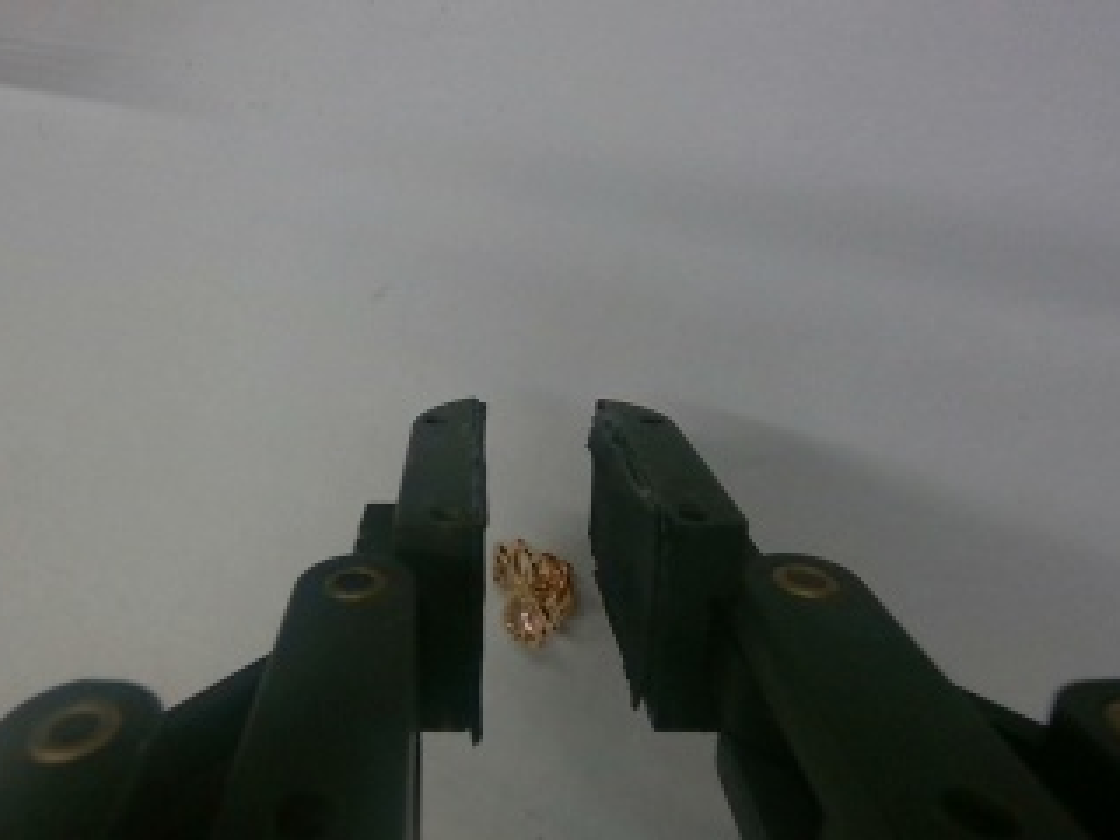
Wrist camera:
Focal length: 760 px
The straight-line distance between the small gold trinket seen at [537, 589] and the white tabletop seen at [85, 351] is twelve centimetres.
